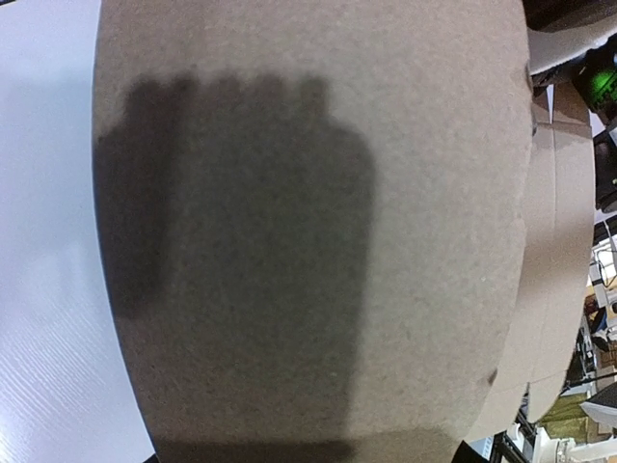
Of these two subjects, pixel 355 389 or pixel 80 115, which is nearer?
pixel 355 389

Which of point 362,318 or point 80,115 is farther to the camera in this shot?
point 80,115

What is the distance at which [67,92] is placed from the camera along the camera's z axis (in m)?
0.302

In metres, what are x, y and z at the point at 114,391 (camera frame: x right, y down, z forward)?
(-0.165, 0.140, 0.239)

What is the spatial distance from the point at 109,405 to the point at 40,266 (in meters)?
0.139

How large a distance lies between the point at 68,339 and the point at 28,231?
0.107 meters

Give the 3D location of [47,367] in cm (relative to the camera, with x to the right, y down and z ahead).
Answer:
(-21.6, 11.5, 20.9)

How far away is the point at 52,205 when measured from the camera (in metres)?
0.259

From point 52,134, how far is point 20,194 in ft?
0.259

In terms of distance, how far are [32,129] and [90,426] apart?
0.992ft

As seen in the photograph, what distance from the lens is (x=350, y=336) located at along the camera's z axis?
0.175 feet

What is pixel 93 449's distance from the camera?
0.204 meters

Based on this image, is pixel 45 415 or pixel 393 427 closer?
pixel 393 427

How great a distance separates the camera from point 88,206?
0.285 m

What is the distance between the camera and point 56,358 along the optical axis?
21.7 cm

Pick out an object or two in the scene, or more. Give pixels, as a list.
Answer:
- paper box [308,96]

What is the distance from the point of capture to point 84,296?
0.833 ft

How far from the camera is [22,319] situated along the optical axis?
8.21 inches
